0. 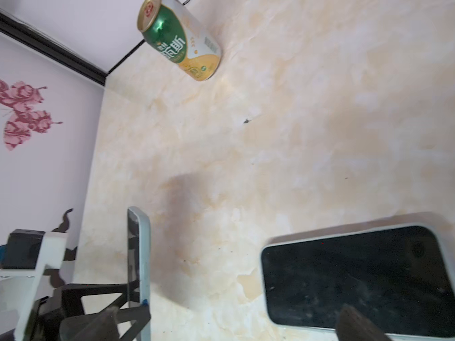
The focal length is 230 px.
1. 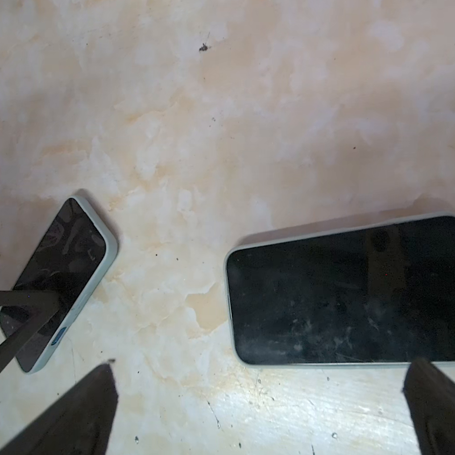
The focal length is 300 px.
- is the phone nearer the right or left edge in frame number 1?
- right
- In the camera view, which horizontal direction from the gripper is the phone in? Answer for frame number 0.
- right
